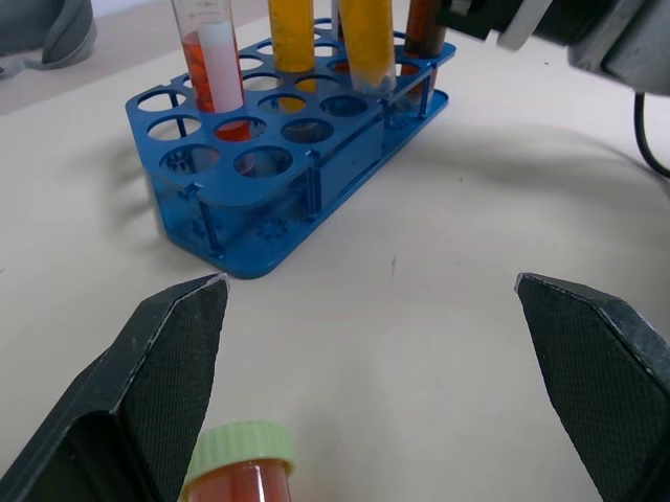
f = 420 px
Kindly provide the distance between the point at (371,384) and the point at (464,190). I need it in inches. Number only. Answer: 5.7
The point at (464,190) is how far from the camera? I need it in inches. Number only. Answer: 10.0
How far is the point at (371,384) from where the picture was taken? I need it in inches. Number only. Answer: 6.3
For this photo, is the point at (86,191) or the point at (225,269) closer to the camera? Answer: point at (225,269)
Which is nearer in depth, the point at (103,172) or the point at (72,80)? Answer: point at (103,172)
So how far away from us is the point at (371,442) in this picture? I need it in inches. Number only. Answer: 5.7
